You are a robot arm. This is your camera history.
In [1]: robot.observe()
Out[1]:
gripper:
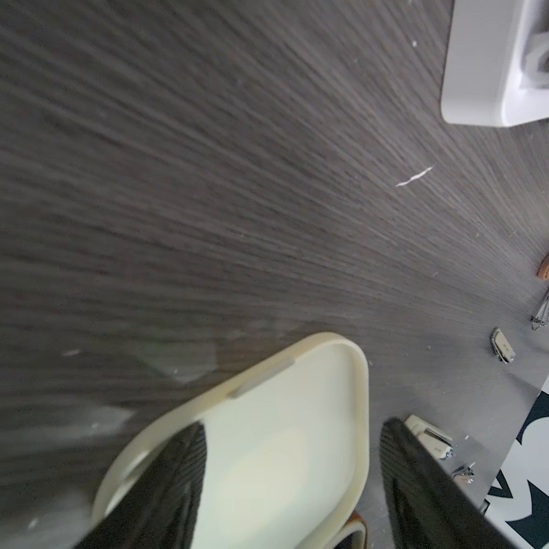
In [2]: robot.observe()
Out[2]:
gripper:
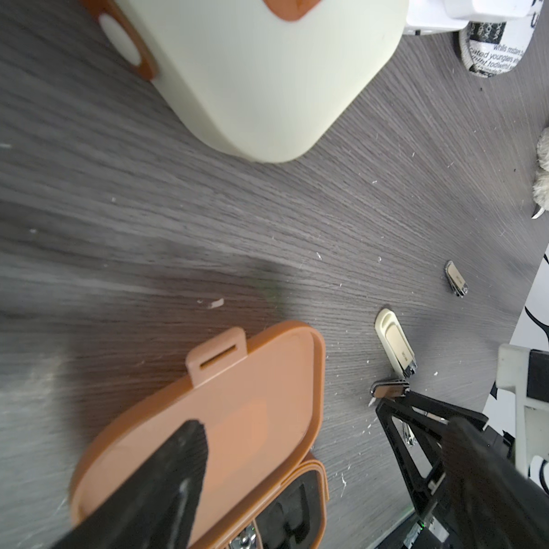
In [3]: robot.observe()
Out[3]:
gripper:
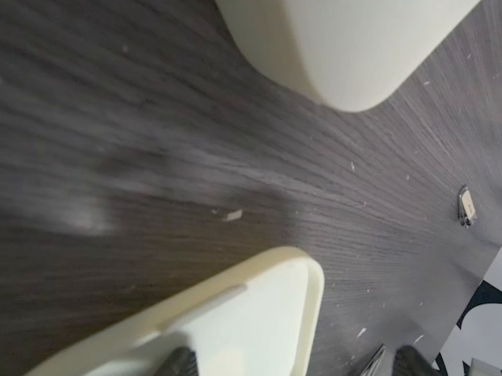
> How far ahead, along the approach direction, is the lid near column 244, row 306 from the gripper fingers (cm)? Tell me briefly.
The lid near column 244, row 306 is 1.6 cm ahead.
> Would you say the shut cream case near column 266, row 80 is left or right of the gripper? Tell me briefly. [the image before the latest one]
Left.
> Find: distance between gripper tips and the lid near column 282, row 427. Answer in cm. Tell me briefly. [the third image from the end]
About 2.3 cm straight-line.
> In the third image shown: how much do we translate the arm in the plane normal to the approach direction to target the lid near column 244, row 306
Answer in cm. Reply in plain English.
1.5 cm to the left and 0.6 cm up to line up with the lid near column 244, row 306.
